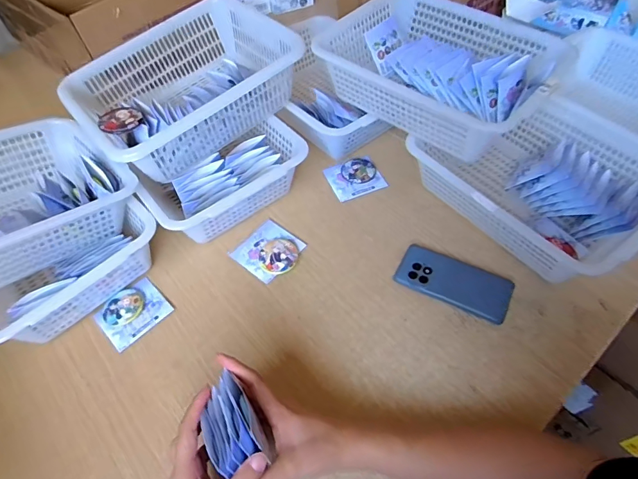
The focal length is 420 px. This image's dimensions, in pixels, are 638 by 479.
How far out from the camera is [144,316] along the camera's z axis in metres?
0.615

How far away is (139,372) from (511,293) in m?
0.537

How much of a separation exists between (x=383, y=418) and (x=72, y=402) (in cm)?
40.1

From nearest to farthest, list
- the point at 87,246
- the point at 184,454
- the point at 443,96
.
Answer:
the point at 184,454, the point at 87,246, the point at 443,96

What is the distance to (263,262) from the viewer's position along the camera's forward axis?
65.0cm

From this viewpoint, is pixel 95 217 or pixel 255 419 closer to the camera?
pixel 255 419

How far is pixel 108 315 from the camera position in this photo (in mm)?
613

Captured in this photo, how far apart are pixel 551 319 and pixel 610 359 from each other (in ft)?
0.924

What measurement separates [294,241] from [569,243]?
423mm

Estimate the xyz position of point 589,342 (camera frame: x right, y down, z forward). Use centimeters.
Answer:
(37.2, 14.1, 58.0)

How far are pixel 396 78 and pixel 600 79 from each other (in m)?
0.460

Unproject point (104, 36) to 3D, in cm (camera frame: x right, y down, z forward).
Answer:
(-39.1, -37.1, 77.2)

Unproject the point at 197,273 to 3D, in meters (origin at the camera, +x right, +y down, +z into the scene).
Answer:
(-0.190, 0.053, 0.660)

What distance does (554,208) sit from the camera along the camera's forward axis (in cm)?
66.9

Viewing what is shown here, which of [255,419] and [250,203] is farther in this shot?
[250,203]

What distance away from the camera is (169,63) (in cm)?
76.2

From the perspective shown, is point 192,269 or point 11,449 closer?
point 11,449

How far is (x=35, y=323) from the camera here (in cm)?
54.9

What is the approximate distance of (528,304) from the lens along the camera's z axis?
2.002ft

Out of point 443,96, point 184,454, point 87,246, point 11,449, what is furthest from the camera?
point 443,96

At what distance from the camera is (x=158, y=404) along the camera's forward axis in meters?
0.550

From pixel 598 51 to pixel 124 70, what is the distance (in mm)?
901

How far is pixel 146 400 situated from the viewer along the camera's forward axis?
55.3 centimetres
